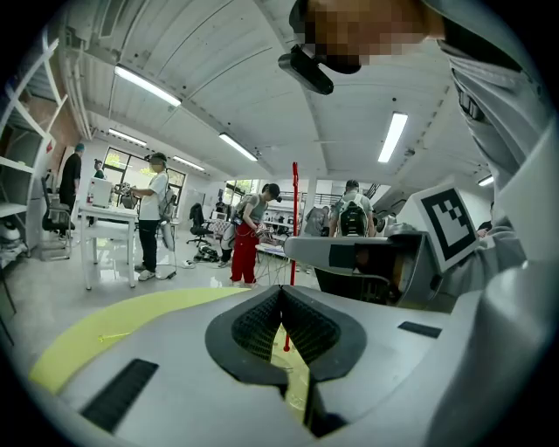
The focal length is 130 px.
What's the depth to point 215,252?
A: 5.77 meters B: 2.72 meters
B: 2.72 meters

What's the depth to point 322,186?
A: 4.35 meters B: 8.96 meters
A: 4.35 meters

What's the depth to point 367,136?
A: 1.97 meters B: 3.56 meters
A: 1.97 meters

